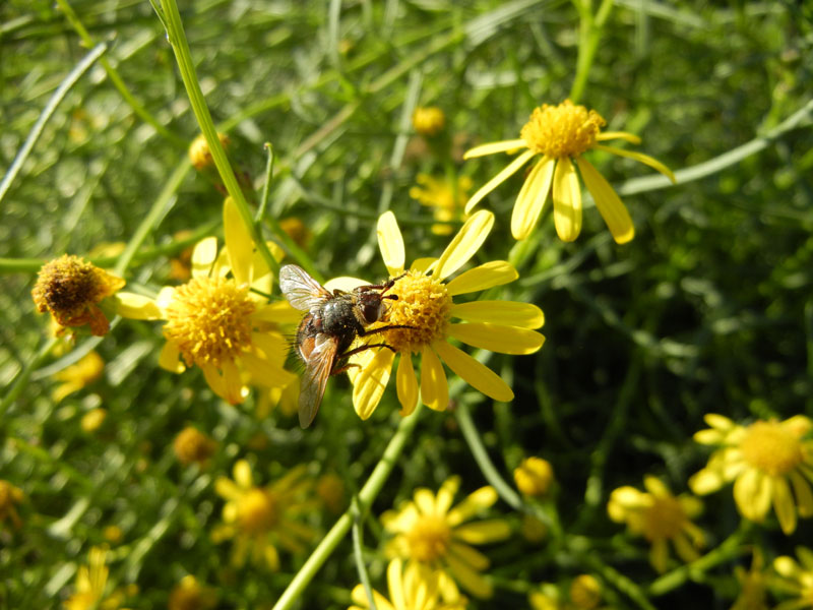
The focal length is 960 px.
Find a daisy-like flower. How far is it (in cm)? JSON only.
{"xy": [561, 171], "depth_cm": 10.1}
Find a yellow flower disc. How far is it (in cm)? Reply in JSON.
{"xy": [209, 320], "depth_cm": 10.2}
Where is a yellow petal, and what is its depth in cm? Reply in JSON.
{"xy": [500, 313], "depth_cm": 9.4}
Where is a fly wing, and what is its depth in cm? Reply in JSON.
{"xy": [316, 377], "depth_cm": 9.6}
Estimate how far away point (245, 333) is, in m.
0.10
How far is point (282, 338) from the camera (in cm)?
10.8
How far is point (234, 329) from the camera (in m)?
0.10
